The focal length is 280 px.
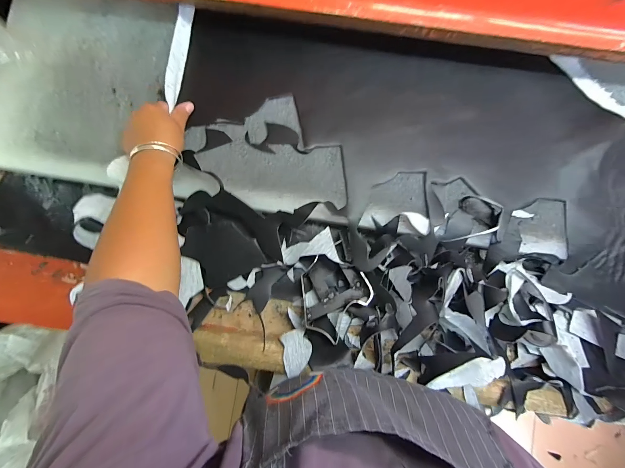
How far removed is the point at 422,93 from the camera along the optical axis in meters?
0.47

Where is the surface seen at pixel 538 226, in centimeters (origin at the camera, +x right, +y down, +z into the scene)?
(35.6, -1.1, 44.0)

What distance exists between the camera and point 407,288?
0.41 metres

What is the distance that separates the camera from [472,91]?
0.47 metres

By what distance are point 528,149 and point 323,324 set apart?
1.395 feet

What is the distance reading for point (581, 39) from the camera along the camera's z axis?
384mm

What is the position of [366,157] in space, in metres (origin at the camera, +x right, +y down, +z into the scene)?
(0.087, -0.123, 0.451)

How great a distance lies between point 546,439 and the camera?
135.1 centimetres

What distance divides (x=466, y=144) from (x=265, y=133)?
326 millimetres

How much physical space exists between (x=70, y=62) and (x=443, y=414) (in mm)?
717

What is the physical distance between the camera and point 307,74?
1.516 feet

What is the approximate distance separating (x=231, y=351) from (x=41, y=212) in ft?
1.29

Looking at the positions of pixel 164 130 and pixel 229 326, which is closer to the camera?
pixel 164 130

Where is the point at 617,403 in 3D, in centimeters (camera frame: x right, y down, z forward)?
(44.3, 24.6, 40.6)

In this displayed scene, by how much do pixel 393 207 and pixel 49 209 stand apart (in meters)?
0.57

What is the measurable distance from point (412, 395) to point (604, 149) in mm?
484

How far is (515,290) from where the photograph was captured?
0.42 m

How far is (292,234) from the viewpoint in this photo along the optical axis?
46.6 cm

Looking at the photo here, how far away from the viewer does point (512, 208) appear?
17.39 inches

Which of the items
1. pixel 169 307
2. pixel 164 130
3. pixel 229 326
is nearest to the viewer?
pixel 169 307

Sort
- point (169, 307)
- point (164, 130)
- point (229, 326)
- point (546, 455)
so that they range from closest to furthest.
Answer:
point (169, 307) < point (164, 130) < point (229, 326) < point (546, 455)

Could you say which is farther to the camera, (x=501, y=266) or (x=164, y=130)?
(x=501, y=266)

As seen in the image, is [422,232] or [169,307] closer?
[169,307]
